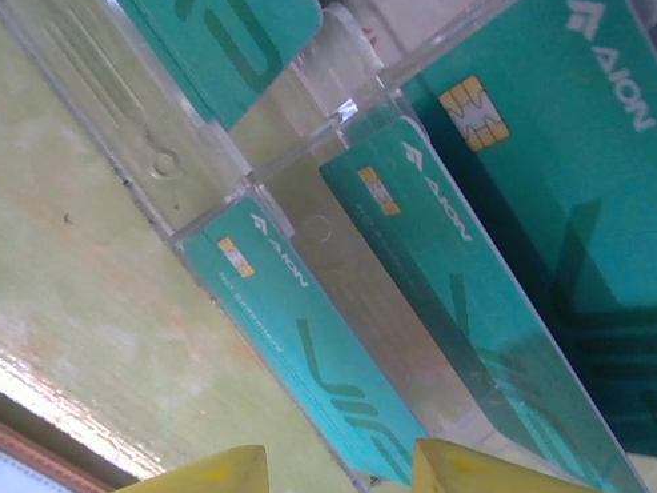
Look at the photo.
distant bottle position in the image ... no distant bottle in view
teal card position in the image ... (300, 343)
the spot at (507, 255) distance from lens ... 9.6 centimeters
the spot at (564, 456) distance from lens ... 10.7 centimeters
